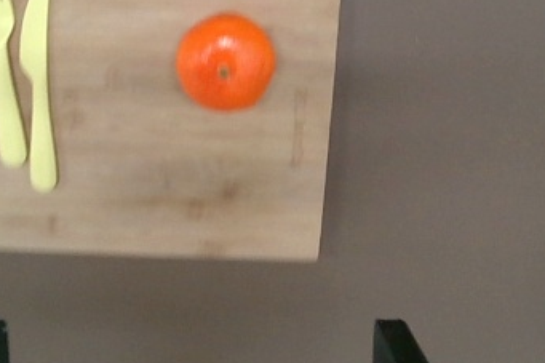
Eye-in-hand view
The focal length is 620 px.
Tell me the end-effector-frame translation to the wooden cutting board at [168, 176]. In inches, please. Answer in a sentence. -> It's 1.7 inches left, 1.3 inches down and 14.0 inches forward in the gripper's frame.
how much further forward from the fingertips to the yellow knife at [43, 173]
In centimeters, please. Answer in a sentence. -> To be level with the yellow knife at [43, 173], the gripper must still advance 34.9 centimeters.
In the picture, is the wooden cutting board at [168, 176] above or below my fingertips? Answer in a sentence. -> In the picture, the wooden cutting board at [168, 176] is above the fingertips.
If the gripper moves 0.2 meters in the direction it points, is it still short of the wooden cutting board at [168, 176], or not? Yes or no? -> yes
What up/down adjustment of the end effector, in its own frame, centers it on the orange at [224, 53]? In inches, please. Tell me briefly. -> Move the gripper 2.8 inches up.
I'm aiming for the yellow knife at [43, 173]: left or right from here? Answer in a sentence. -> In the photo, the yellow knife at [43, 173] is found to the left of the gripper.
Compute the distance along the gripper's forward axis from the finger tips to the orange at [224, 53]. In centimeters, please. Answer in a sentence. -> For the fingertips to be even with the orange at [224, 53], the arm must advance 28.7 centimeters.
